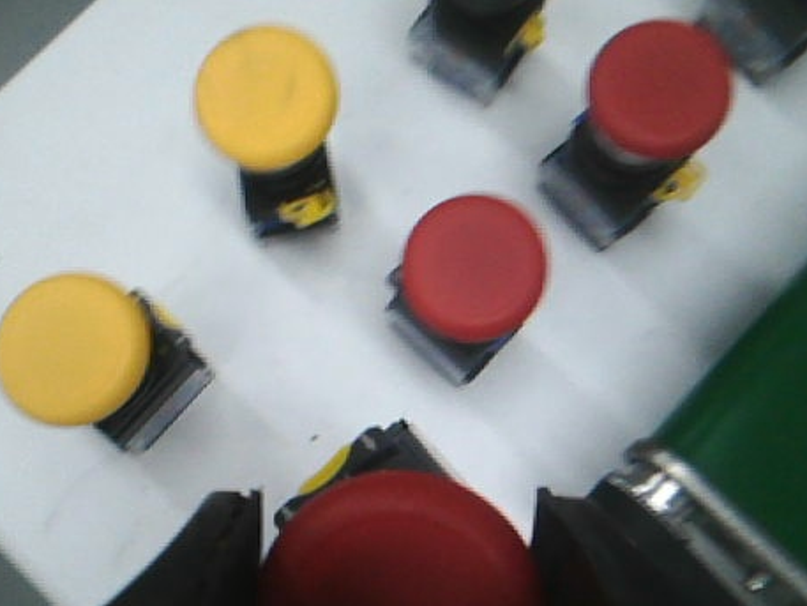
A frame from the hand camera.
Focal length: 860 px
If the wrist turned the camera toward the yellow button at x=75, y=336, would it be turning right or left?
left
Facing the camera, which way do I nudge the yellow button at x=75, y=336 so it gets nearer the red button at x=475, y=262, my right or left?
left
